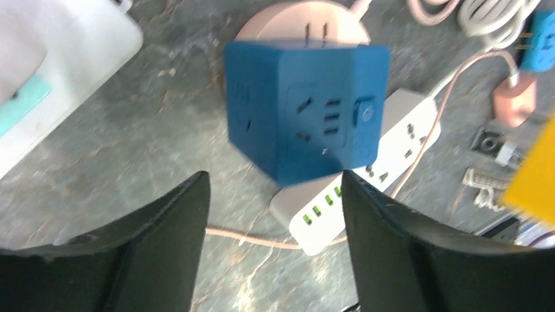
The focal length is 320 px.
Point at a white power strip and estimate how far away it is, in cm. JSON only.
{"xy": [306, 204], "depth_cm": 22.6}
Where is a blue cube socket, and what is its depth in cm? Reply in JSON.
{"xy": [306, 86], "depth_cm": 12.5}
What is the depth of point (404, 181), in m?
0.316
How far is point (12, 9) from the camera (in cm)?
11.7
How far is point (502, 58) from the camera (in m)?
0.345
